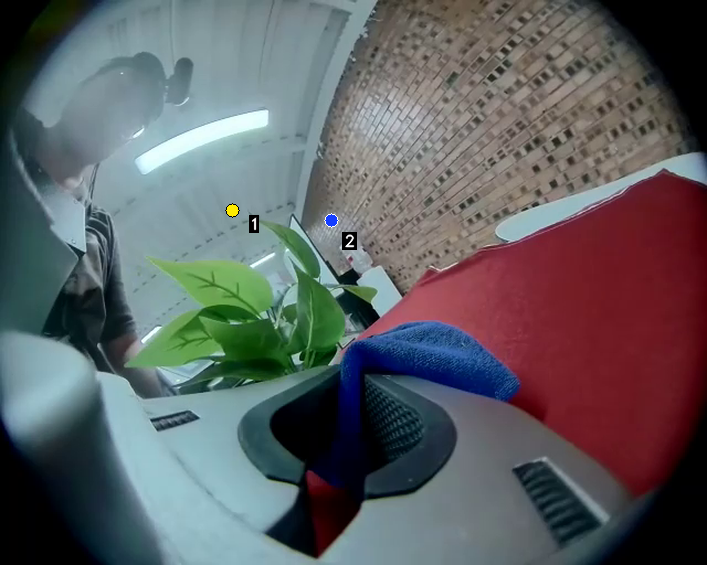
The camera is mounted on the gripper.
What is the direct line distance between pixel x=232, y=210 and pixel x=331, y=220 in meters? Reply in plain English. A string stretched from pixel x=232, y=210 to pixel x=331, y=220 would measure 1.80 metres.
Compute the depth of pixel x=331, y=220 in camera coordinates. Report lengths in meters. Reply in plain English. Looking through the camera, pixel x=331, y=220 is about 2.48 metres away.
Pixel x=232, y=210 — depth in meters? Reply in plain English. Relative to the camera, pixel x=232, y=210 sits at a depth of 2.42 metres.
